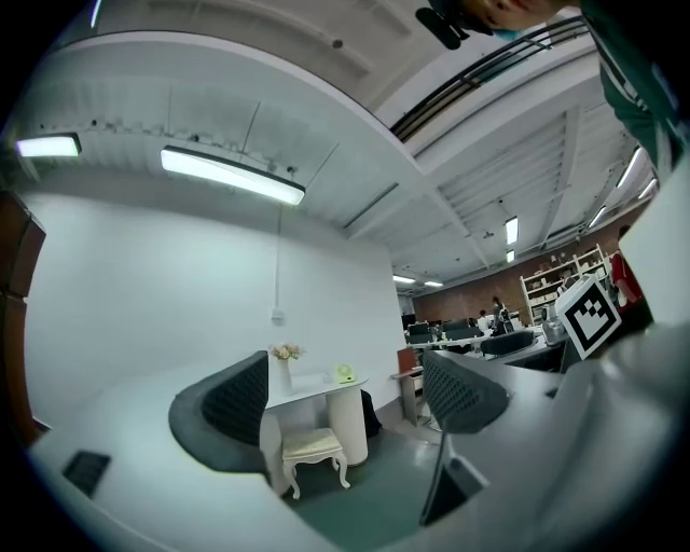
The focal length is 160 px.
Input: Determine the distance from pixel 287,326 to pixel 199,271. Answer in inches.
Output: about 35.8 in
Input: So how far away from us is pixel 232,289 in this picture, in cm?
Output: about 122.3 cm
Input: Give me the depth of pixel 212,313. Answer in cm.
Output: about 107.0 cm
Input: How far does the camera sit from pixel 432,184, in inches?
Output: about 55.4 in
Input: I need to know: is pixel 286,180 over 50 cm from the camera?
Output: yes
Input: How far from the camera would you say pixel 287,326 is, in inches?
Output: about 56.2 in
